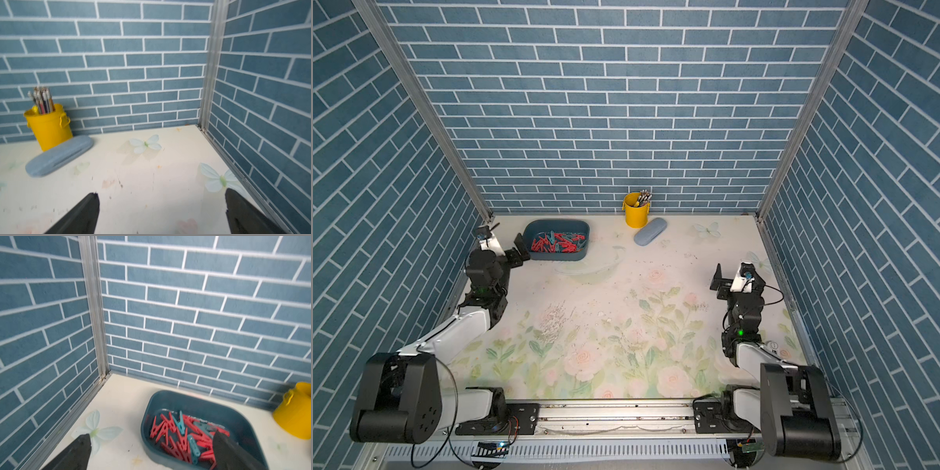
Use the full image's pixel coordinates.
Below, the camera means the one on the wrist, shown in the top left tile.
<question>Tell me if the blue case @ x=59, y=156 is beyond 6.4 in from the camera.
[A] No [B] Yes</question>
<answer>B</answer>
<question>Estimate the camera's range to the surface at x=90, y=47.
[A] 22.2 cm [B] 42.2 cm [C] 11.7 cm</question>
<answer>B</answer>
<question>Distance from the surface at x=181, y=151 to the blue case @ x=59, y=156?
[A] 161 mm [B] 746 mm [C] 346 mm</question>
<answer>C</answer>
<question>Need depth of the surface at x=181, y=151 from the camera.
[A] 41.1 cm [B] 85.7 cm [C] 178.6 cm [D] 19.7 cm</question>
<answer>A</answer>
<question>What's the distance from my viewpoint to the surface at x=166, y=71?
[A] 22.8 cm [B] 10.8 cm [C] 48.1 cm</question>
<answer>C</answer>
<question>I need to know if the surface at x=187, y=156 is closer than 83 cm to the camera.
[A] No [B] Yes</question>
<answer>B</answer>
